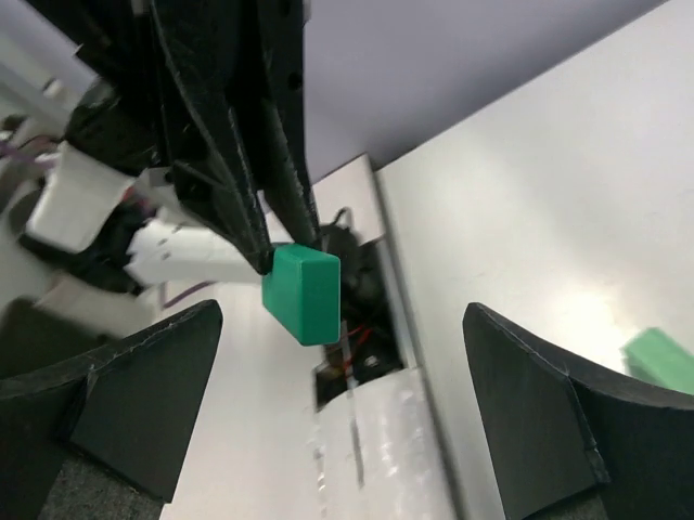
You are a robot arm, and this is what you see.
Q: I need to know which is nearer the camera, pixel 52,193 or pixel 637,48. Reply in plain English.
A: Pixel 52,193 is nearer the lens.
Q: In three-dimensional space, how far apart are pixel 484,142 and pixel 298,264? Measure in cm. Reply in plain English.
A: Around 53.9 cm, point to point.
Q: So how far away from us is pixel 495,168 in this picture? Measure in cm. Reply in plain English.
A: It's 57.4 cm away.
